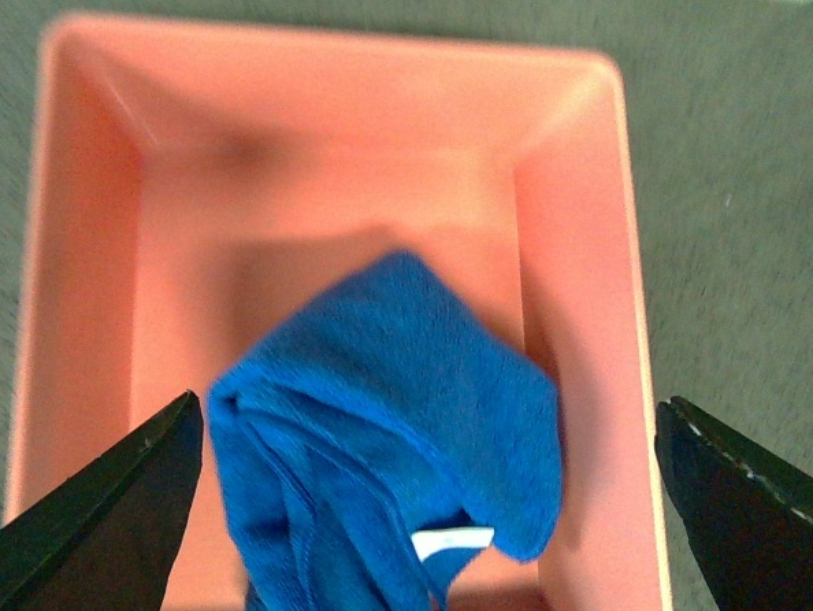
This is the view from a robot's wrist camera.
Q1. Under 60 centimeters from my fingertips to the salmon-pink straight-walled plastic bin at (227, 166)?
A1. Yes.

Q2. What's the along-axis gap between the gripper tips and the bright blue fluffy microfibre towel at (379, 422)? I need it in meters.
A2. 0.092 meters.

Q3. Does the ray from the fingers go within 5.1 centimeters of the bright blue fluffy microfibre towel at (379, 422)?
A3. No.

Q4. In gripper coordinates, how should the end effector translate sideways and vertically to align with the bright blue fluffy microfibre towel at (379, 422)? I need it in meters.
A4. 0.006 meters left, then 0.091 meters down.

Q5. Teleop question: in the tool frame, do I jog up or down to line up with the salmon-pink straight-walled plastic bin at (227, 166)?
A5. Down.

